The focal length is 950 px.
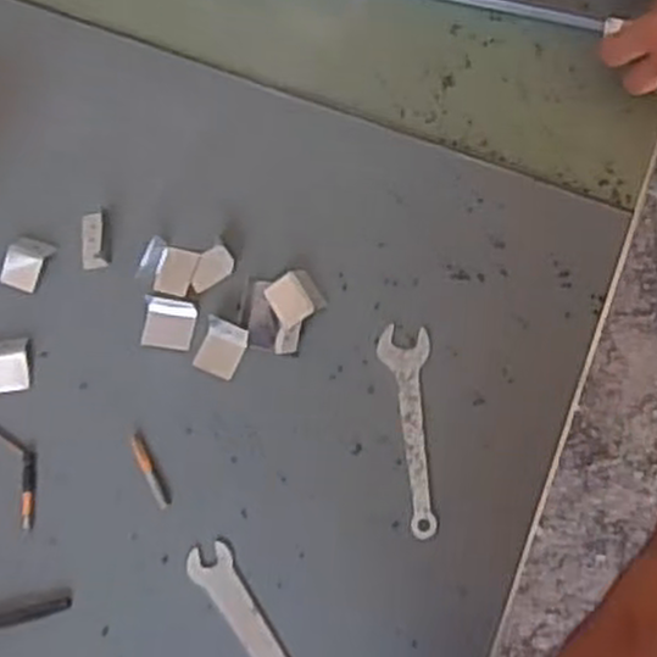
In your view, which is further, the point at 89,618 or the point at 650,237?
the point at 650,237

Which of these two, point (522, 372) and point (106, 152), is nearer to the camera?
point (522, 372)

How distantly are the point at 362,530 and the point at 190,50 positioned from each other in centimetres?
37.5

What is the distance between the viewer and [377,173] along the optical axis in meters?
0.673

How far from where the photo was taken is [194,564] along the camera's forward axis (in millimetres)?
608

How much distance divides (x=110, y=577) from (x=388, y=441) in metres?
0.186

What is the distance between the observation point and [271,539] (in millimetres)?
610

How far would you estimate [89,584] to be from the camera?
2.005 feet

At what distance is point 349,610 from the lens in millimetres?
594

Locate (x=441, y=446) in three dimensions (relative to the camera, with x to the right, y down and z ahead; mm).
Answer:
(73, 75, 613)

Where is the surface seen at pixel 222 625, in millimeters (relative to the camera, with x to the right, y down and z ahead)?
(-61, 175, 595)

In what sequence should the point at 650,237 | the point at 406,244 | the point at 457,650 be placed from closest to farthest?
the point at 457,650
the point at 406,244
the point at 650,237

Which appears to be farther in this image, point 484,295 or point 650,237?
point 650,237

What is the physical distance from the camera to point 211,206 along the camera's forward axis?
0.678 m

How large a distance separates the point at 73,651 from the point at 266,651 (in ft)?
0.370

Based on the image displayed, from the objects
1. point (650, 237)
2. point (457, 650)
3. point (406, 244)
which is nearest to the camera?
point (457, 650)

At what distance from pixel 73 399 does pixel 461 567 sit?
0.889 ft

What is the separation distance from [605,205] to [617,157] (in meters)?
0.041

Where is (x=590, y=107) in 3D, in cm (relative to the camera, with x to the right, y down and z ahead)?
(19.4, -16.3, 68.0)

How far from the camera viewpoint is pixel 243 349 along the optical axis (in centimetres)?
64.2

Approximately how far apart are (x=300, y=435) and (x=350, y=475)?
41 millimetres

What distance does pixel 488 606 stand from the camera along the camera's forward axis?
0.589m

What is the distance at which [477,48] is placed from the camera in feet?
2.323
